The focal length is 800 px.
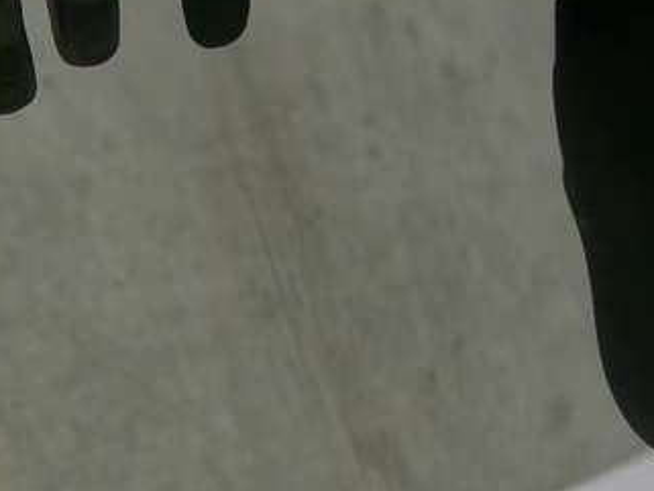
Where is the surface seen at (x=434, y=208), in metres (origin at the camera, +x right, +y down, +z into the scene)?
(0.094, -0.031, 0.730)

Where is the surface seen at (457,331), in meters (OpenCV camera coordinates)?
(0.116, 0.078, 0.731)

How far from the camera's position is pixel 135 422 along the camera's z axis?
2.077ft

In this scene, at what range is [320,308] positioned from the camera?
2.266 feet

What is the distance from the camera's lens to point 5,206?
2.006 feet

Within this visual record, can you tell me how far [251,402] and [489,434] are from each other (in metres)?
0.23

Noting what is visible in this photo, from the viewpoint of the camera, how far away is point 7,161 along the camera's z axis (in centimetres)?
61.4

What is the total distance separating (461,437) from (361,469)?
99mm

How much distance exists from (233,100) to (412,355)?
26.9 cm

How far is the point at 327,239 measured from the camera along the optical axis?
696mm

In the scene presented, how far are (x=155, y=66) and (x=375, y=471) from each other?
392mm

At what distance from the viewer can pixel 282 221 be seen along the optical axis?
0.68 meters

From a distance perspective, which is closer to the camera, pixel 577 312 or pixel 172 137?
pixel 172 137

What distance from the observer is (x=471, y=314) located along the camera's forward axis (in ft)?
2.41

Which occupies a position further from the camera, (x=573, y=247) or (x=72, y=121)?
(x=573, y=247)

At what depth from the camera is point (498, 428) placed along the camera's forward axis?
73.8cm

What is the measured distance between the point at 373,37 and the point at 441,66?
0.217ft

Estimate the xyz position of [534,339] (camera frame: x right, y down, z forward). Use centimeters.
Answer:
(19.0, 8.8, 75.5)

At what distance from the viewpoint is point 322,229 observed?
0.69m

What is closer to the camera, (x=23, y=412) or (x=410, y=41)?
(x=23, y=412)

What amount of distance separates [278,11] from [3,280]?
318mm
